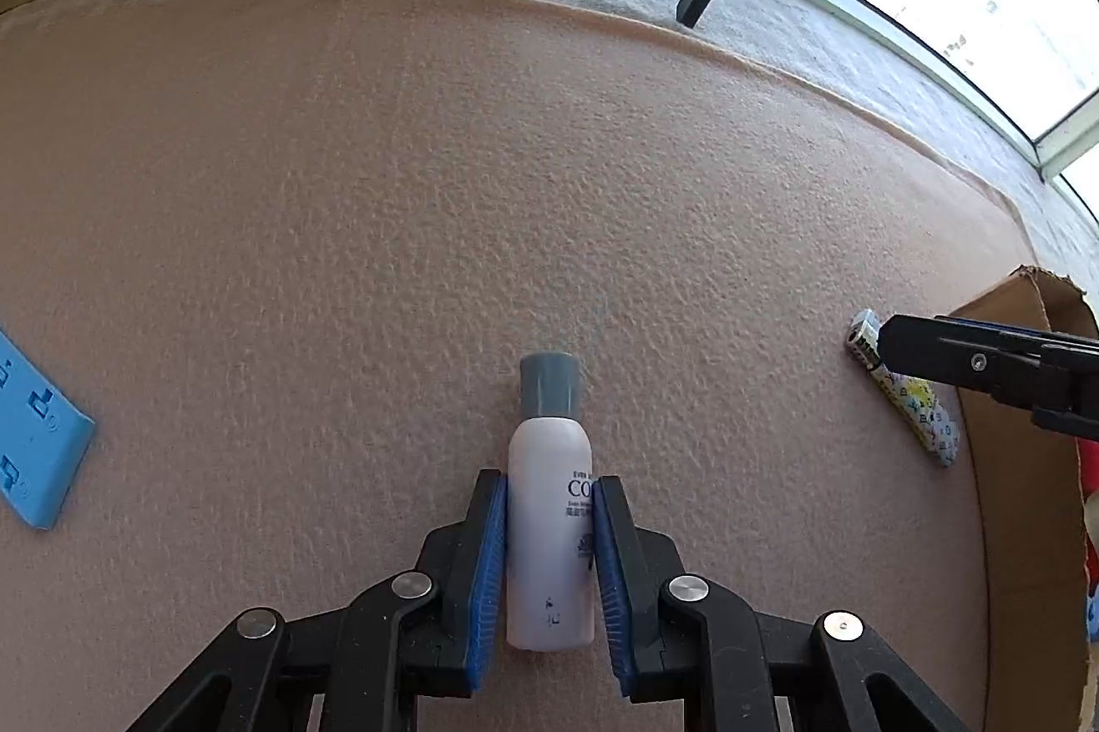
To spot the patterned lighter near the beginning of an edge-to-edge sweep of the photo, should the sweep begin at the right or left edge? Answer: right
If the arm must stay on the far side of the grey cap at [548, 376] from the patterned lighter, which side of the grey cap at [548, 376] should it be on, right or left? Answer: left
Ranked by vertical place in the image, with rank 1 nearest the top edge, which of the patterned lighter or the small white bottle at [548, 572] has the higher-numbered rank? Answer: the small white bottle
